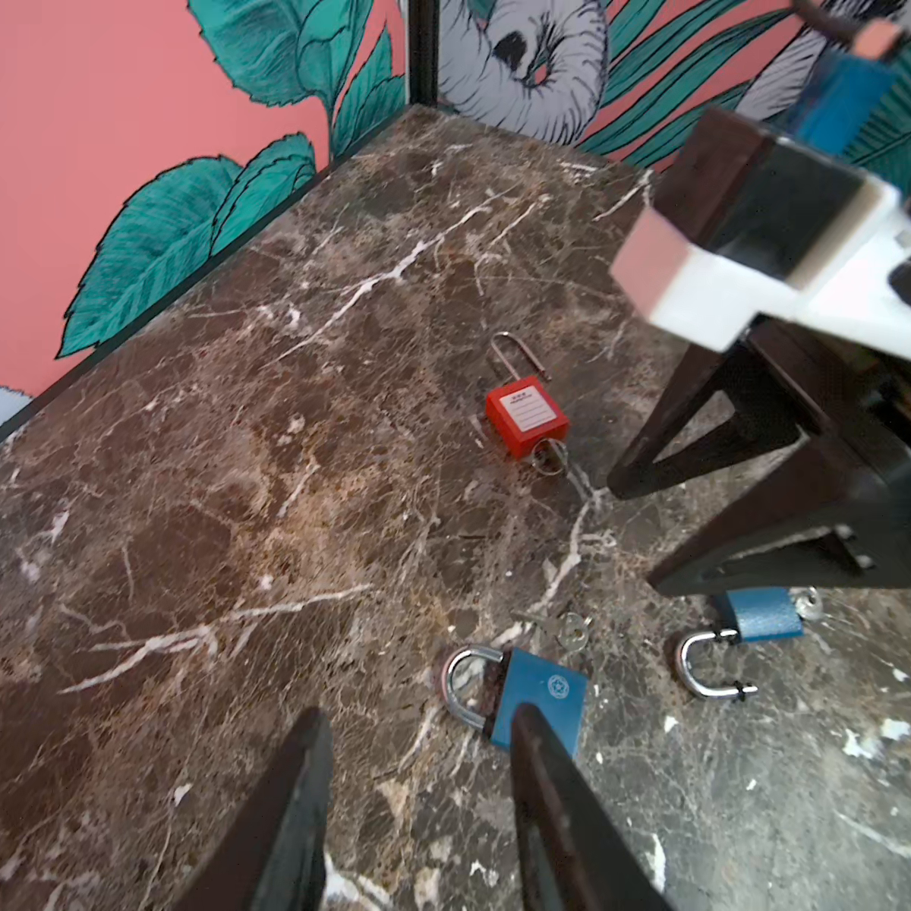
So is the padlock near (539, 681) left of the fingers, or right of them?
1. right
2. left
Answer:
1.
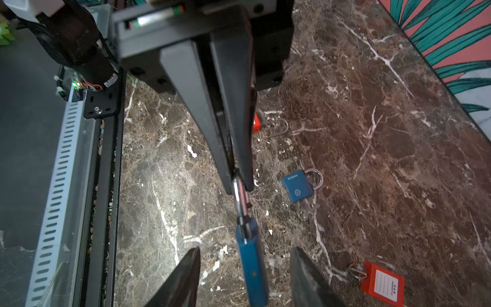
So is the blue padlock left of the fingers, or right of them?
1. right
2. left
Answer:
1.
